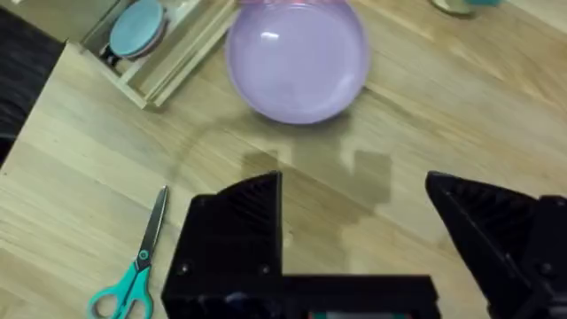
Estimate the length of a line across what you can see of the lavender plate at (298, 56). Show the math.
Real span ≈ 17.5 cm
Edge pixels: (228, 62), (368, 62)
Span in the image = 368 − 228 = 140 px
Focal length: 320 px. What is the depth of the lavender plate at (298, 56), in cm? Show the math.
Depth = focal length × real span / span in the image = 320 × 17.5 / 140 = 40.0 cm
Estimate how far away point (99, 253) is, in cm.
42.5
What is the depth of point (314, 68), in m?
0.424
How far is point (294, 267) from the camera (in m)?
0.424
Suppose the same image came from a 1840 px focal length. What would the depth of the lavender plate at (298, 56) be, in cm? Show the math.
Depth = focal length × real span / span in the image = 1840 × 17.5 / 140 = 230.0 cm
